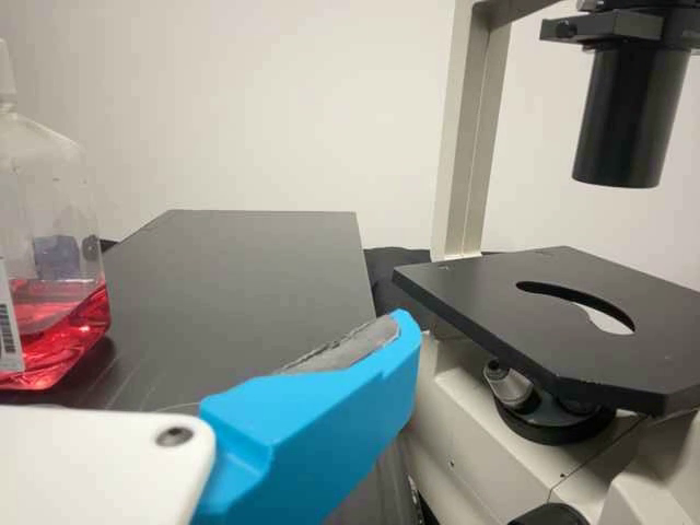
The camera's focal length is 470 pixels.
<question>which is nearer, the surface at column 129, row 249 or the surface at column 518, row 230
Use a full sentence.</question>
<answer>Of the surface at column 129, row 249 and the surface at column 518, row 230, the one in front from the camera's view is the surface at column 129, row 249.</answer>
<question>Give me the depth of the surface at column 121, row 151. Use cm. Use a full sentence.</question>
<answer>In this image, the depth of the surface at column 121, row 151 is roughly 91.4 centimetres.</answer>
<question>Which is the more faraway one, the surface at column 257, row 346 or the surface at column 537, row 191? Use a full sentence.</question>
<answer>Seen from the camera, of the surface at column 257, row 346 and the surface at column 537, row 191 the further one is the surface at column 537, row 191.</answer>
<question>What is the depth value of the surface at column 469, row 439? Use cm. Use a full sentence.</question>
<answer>The camera depth at the surface at column 469, row 439 is 37.6 centimetres.</answer>
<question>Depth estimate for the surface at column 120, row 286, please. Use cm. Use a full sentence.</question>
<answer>Looking through the camera, the surface at column 120, row 286 is about 42.0 centimetres away.</answer>
